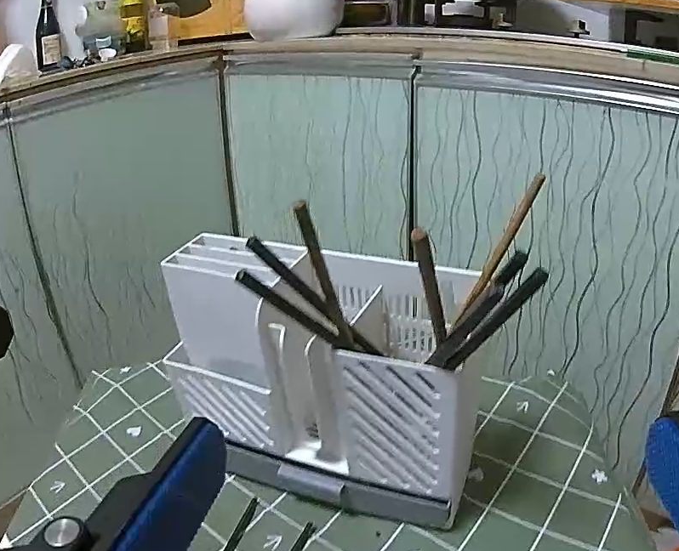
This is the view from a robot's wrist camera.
* **point (x=147, y=322) depth value:** 102 centimeters
* **point (x=291, y=342) → point (x=198, y=77) length:** 79 centimeters
* **measured depth of point (x=242, y=231):** 113 centimeters
* **estimated 3D distance, point (x=179, y=26) to point (x=147, y=322):** 77 centimeters
* **point (x=291, y=342) depth value:** 34 centimeters
* **point (x=149, y=227) camera distance:** 97 centimeters
* **how much farther point (x=179, y=26) is than point (x=198, y=77):** 27 centimeters
* **point (x=299, y=217) distance from viewpoint:** 25 centimeters
